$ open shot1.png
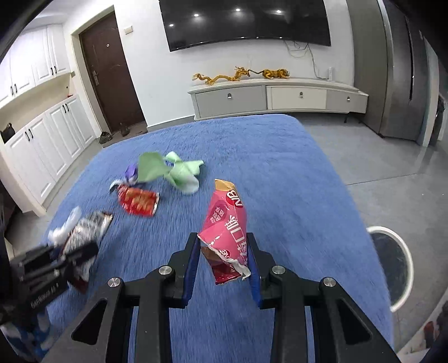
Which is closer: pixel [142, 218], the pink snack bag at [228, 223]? the pink snack bag at [228, 223]
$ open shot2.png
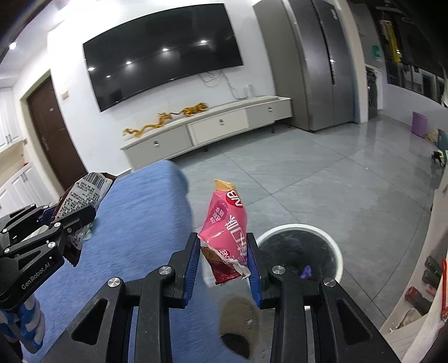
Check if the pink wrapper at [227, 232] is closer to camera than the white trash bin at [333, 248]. yes
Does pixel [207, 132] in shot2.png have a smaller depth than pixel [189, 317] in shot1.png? no
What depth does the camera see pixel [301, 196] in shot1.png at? approx. 19.7 centimeters
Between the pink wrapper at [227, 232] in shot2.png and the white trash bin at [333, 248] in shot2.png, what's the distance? approx. 40.0 centimeters
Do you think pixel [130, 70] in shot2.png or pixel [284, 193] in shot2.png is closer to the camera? pixel [284, 193] in shot2.png
